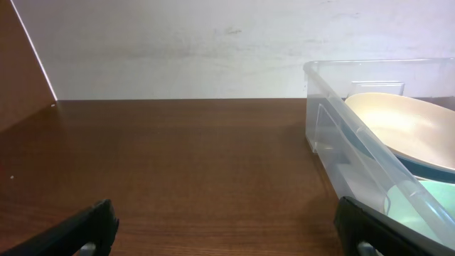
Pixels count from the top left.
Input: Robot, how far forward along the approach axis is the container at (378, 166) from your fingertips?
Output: The container at (378, 166): 8.9cm.
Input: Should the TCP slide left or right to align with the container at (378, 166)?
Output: Right!
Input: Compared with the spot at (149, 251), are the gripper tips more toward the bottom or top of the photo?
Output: The gripper tips are nearer the top of the photo than the spot at (149, 251).
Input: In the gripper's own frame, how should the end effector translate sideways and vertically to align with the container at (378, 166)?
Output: Move 12.7cm to the right and 4.1cm down.
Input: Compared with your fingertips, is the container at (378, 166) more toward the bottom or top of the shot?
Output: The container at (378, 166) is closer to the top edge than the fingertips.
